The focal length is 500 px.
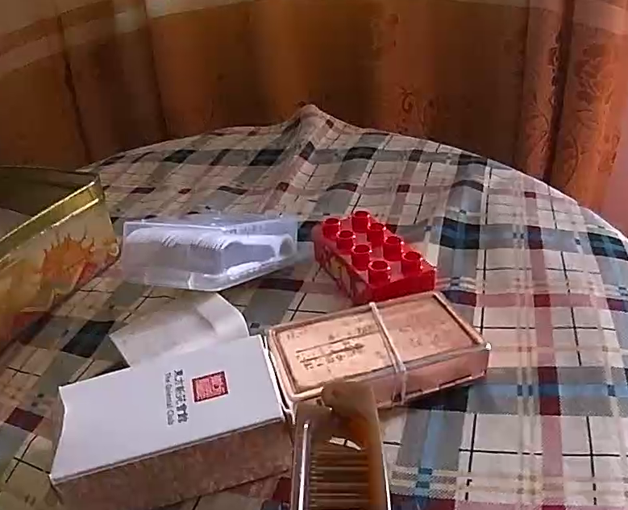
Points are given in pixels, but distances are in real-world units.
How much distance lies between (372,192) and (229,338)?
165 millimetres

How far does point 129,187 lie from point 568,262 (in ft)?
1.047

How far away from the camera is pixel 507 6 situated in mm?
511

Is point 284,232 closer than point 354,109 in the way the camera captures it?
Yes

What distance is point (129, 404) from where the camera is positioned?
0.471 ft

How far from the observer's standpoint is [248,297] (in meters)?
0.231

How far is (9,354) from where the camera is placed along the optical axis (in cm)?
21.8

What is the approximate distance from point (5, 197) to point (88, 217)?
0.520 feet

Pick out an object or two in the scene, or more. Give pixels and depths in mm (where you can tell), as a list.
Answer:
- copper-coloured tin [378,342]: 170 mm
- red brick [374,258]: 218 mm
- clear plastic case [209,250]
- white box [168,427]: 135 mm

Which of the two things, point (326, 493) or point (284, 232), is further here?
point (284, 232)

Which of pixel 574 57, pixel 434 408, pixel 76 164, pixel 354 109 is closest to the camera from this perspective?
pixel 434 408

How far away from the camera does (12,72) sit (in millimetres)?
648

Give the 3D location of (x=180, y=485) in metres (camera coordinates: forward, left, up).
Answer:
(0.134, 0.042, -0.068)

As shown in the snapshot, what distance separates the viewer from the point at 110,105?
742mm

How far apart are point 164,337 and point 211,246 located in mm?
38

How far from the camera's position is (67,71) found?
2.331 feet

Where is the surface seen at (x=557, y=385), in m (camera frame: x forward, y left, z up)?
(0.157, -0.087, -0.043)

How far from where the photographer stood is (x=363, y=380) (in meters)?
0.153
